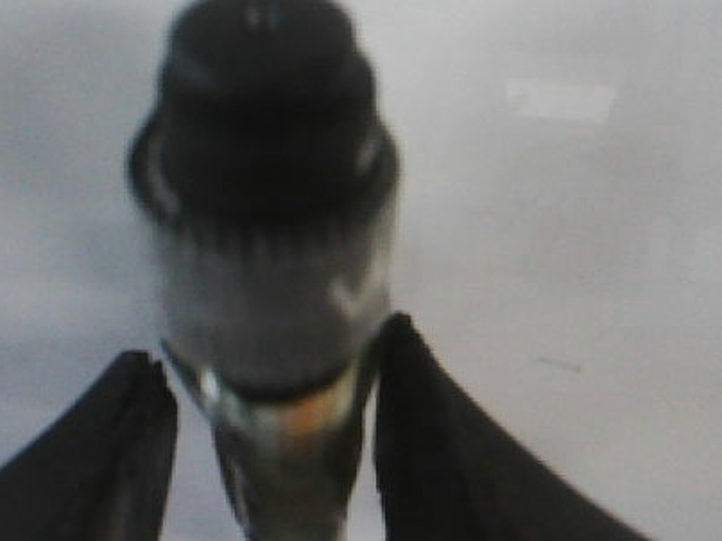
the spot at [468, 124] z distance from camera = 11.6 centimeters
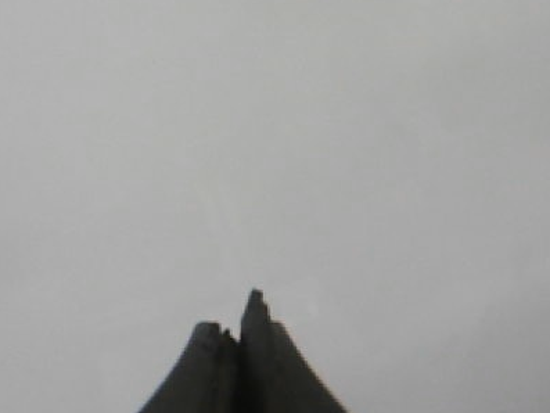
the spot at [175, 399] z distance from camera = 9.3 centimeters
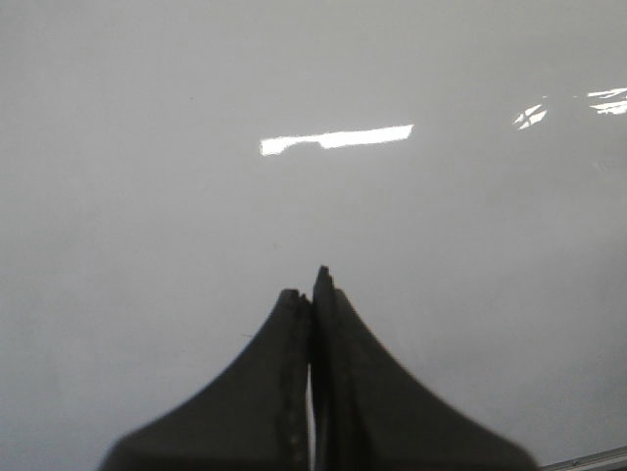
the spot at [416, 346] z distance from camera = 39.4 centimeters
